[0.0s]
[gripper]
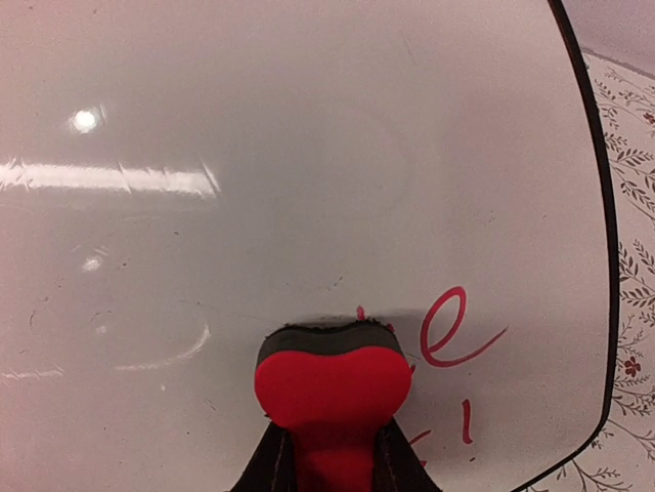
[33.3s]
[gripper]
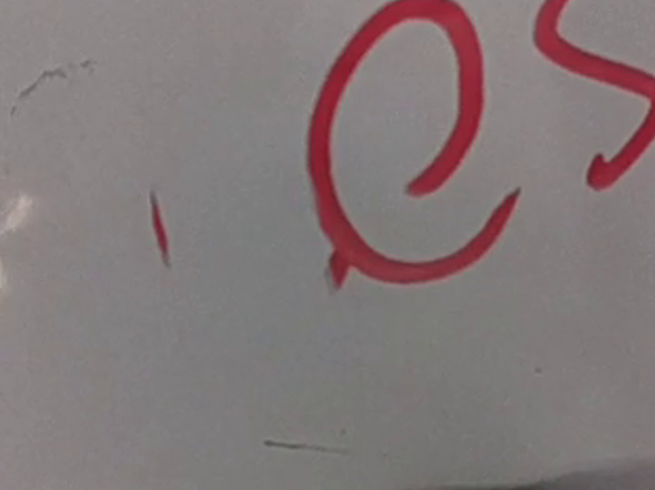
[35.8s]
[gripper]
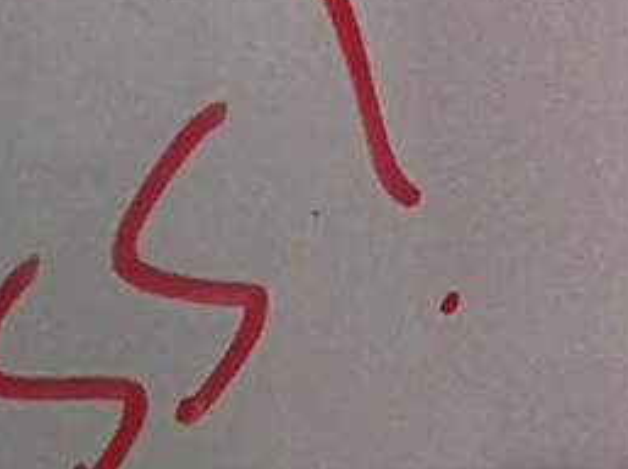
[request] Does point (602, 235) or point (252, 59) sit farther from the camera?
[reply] Point (602, 235).
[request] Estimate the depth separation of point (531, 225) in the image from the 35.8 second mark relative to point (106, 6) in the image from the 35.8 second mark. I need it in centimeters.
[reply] 2.8 cm.
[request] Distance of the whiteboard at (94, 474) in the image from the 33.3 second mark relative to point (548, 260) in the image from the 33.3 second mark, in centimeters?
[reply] 5.9 cm.
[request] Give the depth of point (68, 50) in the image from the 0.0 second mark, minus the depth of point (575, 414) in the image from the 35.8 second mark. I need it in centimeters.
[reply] -4.9 cm.
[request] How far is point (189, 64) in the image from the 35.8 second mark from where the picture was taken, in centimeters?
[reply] 7.9 cm.
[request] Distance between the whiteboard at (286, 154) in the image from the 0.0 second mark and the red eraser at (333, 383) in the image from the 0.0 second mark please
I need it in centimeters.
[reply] 5.4 cm.
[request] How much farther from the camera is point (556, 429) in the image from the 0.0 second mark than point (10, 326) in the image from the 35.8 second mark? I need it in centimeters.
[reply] 5.0 cm.
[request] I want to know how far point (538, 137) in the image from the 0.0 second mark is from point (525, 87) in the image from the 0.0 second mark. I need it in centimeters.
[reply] 1.5 cm.
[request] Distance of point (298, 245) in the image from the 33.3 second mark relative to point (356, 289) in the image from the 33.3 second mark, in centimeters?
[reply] 0.8 cm.
